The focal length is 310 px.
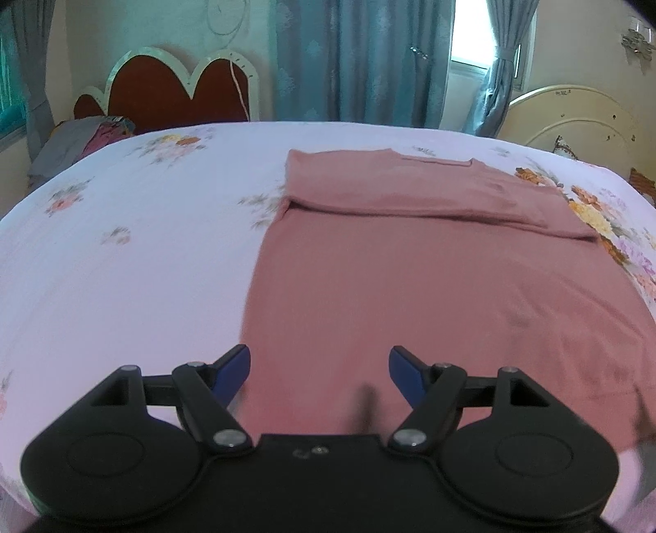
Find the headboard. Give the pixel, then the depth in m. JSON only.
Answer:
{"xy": [172, 90], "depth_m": 1.334}

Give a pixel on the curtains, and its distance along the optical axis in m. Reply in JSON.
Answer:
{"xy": [357, 62], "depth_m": 1.200}

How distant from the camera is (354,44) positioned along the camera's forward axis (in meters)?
1.134

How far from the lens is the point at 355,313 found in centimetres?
23.5

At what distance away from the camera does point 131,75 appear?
1.246m

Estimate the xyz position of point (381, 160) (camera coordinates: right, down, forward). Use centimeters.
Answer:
(10.4, -20.3, 49.4)

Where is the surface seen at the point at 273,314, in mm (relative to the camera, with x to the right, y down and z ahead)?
(-36, 28, 232)

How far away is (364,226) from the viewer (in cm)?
33.0

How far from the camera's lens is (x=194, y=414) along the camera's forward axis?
0.222ft

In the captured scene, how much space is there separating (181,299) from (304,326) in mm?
111

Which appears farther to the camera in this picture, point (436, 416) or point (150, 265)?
point (150, 265)

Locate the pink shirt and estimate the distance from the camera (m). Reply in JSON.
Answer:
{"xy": [431, 295], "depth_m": 0.250}

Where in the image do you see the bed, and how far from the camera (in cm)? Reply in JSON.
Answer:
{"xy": [123, 254], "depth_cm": 28.8}

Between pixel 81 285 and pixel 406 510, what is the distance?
340 millimetres

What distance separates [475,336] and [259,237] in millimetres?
227

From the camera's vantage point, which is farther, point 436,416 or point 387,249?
point 387,249

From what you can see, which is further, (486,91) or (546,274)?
(486,91)

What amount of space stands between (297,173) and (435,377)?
1.271ft

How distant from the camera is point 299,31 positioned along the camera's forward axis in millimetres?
1101

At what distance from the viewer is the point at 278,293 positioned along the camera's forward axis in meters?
0.249

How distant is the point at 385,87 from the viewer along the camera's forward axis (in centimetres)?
127.1
